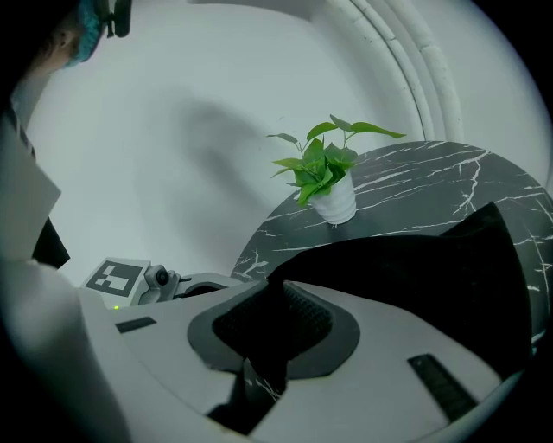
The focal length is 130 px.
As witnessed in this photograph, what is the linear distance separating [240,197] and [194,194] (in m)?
0.175

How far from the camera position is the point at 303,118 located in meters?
0.480

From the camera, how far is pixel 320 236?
0.279 metres

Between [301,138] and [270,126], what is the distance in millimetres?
141

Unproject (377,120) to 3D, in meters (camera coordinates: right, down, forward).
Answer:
(0.613, -0.602, 0.562)

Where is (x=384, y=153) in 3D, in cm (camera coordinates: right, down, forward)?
(37.4, -22.9, 34.9)

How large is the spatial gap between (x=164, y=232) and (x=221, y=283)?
0.467 m

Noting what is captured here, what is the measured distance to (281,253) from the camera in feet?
1.046

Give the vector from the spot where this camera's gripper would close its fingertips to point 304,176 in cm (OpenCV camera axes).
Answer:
(6.1, -13.4, 13.1)

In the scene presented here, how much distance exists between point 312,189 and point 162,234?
0.567 m

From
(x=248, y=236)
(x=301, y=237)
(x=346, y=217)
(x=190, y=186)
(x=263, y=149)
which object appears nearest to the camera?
(x=346, y=217)

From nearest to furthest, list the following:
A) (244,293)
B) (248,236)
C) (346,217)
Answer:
(244,293) < (346,217) < (248,236)

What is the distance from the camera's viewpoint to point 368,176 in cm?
32.3

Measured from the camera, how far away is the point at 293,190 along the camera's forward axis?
22.16 inches

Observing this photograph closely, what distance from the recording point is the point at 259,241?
429mm

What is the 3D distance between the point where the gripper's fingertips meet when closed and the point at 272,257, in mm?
225

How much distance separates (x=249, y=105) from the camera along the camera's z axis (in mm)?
412

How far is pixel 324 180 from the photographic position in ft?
0.616

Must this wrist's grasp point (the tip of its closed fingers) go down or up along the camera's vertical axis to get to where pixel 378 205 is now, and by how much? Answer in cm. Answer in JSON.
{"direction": "up", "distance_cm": 8.3}

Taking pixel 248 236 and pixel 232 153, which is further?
pixel 248 236

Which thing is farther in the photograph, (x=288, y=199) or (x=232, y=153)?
(x=288, y=199)

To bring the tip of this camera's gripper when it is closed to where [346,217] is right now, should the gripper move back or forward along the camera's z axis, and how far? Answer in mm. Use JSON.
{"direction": "forward", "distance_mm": 145}

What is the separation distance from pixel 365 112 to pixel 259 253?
0.933 m

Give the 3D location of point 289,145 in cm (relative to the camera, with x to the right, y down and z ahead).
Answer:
(5.8, -30.9, 50.3)

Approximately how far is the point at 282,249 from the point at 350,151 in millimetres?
278

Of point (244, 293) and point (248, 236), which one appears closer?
point (244, 293)

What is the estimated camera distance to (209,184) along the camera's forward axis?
0.451 m
